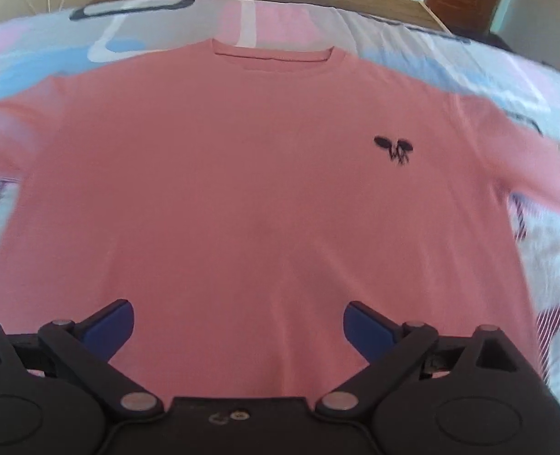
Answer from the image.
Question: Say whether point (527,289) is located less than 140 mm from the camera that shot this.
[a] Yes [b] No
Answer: b

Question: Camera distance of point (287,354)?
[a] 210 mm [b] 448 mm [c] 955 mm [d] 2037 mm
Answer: a

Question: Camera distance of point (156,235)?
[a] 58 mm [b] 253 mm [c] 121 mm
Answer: b

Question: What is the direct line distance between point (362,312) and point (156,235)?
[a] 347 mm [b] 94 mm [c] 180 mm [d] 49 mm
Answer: c

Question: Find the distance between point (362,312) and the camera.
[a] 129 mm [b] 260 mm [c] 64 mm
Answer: a

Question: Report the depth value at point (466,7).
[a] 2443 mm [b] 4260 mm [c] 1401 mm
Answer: a

